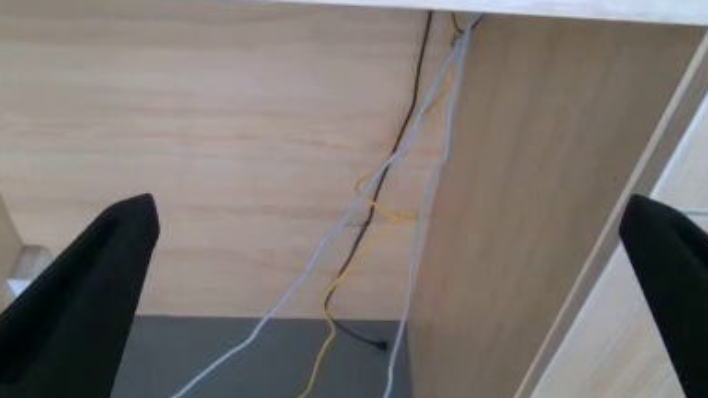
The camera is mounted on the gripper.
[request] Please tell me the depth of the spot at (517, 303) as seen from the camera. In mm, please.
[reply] 611
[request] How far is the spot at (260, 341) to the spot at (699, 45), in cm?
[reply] 104.1
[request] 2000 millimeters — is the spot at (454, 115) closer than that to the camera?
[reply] yes
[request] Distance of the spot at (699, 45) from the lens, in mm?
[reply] 337
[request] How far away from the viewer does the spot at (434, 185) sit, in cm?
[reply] 102.3
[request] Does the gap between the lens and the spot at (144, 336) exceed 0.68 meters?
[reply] yes
